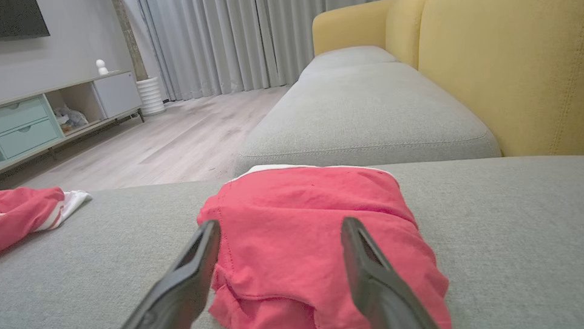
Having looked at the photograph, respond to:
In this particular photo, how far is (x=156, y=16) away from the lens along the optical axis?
367.9 centimetres

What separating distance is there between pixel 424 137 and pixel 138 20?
158.85 inches

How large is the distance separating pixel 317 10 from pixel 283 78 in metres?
0.785

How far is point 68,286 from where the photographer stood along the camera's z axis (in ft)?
0.841

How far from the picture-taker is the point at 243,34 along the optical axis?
362.4 cm

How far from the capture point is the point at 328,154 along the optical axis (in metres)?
0.632

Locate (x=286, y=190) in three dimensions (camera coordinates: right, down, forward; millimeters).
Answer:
(-5, 21, 242)

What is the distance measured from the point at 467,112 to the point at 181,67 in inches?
148.71

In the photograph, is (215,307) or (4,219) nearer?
(215,307)

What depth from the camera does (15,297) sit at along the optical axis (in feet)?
0.828

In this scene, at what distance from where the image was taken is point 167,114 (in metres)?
3.263

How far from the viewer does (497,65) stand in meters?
0.672

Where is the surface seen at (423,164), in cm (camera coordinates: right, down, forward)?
(18.0, 0.1, 42.5)

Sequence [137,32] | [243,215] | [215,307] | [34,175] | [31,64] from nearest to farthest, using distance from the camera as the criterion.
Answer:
[215,307], [243,215], [34,175], [31,64], [137,32]

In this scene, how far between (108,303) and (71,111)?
2.792 meters

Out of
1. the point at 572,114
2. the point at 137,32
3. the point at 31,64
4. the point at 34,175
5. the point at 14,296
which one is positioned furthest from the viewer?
the point at 137,32

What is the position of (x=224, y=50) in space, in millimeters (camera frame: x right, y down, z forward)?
(-799, -1340, 3707)

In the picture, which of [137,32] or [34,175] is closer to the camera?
[34,175]

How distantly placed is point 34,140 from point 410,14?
2377 millimetres

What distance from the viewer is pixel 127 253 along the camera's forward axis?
29.1 cm

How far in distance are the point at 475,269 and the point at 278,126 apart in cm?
59.0

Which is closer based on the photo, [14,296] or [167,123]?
[14,296]

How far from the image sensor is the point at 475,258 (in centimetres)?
23.0
